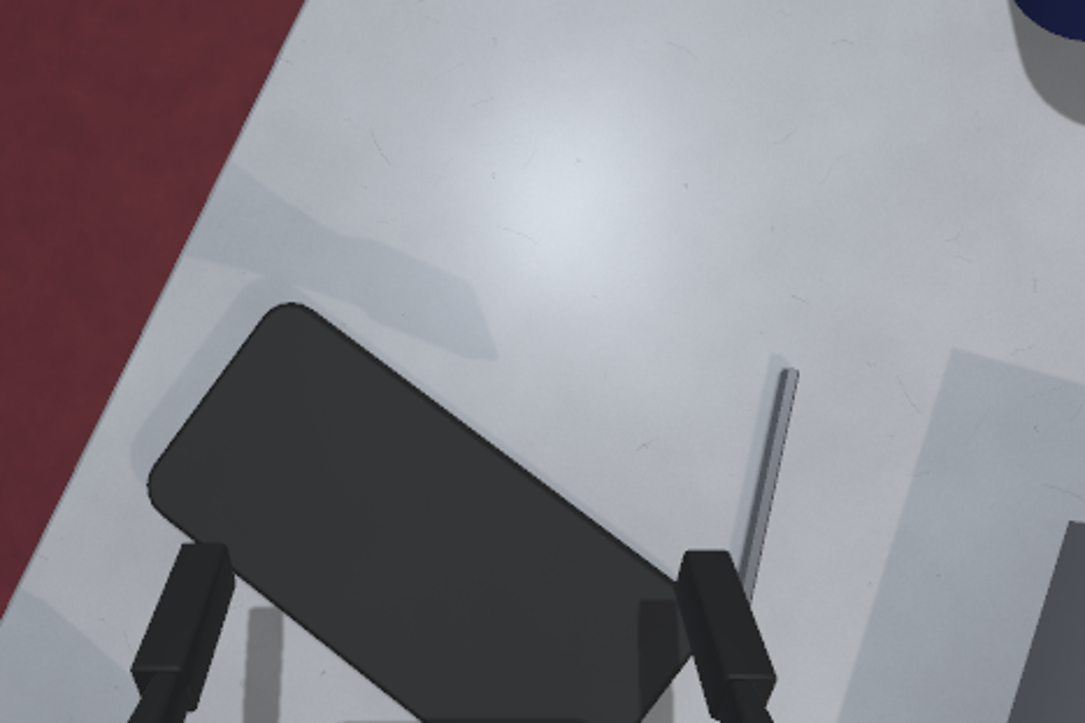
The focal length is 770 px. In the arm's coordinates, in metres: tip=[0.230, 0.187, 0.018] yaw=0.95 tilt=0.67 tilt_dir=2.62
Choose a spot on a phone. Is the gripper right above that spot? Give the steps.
Phone: at (424, 556)
Spot straight below the gripper: (469, 541)
Gap right in the picture ≈ -0.012 m
Gap up in the picture ≈ -0.005 m
Picture right, in the arm's axes = (cos(yaw), sin(yaw)) = (cos(0.95), sin(0.95)) = (0.582, 0.813)
Picture up, in the arm's axes = (-sin(yaw), cos(yaw)) = (-0.813, 0.582)
Move = gap right × picture right + gap up × picture up = -0.012 × (0.582, 0.813) + (-0.005) × (-0.813, 0.582) = (-0.003, -0.013) m
New position = tip + move = (0.230, 0.187) + (-0.003, -0.013) = (0.227, 0.174) m
Distance to move = √((-0.003)² + (-0.013)²) = 0.013 m
Lined up (within 0.02 m)? 0.013 < 0.02, so yes
